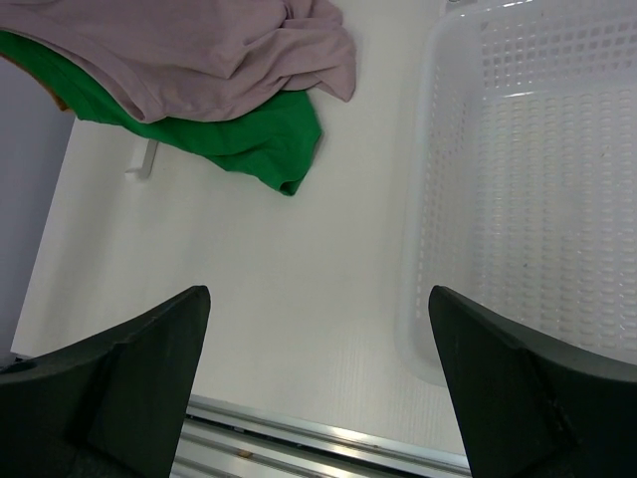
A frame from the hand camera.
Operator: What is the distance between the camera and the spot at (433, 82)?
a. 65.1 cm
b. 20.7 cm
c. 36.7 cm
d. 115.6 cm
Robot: c. 36.7 cm
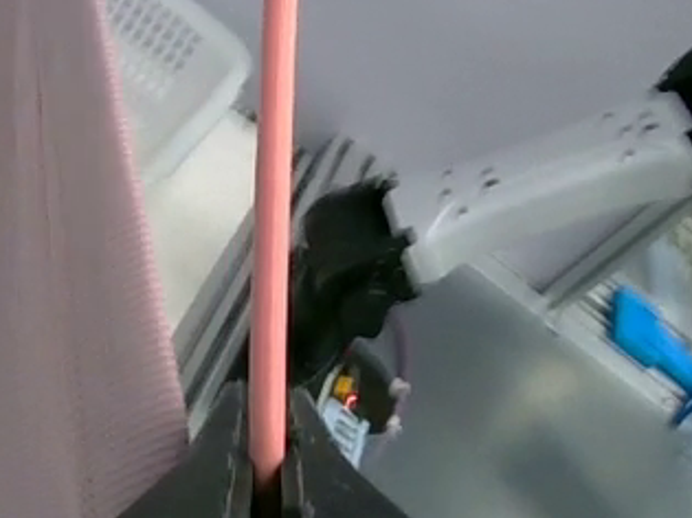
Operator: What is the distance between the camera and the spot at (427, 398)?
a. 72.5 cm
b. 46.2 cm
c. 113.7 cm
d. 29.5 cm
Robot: a. 72.5 cm
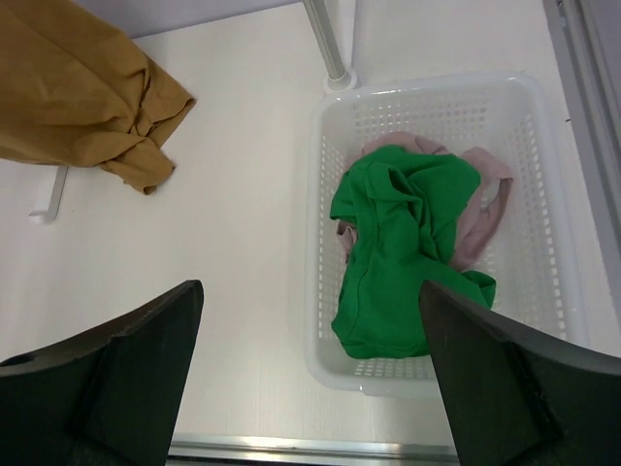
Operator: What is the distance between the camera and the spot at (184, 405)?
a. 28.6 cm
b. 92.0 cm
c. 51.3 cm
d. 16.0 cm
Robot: c. 51.3 cm
